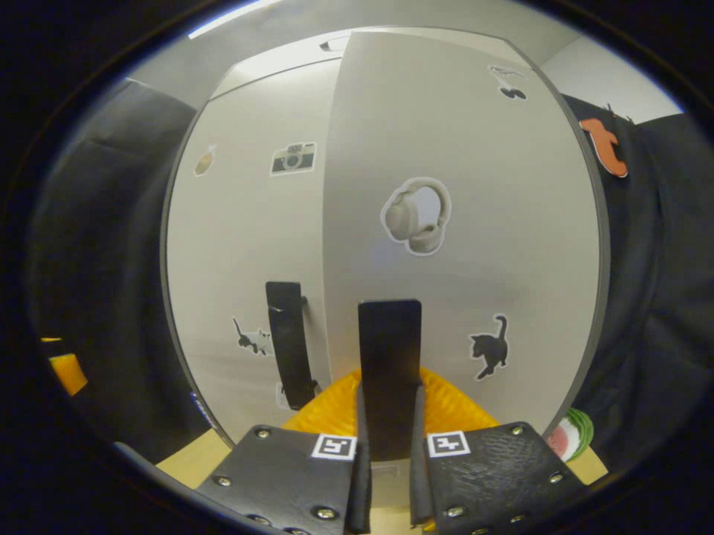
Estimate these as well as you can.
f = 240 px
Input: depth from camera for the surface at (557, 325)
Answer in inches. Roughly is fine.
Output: 6 in, roughly.
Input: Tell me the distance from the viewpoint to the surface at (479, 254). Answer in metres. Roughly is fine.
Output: 0.15 m, roughly.
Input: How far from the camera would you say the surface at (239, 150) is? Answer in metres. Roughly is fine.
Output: It's about 0.22 m away.
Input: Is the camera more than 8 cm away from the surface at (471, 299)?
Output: yes
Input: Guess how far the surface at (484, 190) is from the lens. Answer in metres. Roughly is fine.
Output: Estimated at 0.14 m.
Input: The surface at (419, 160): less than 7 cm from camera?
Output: no
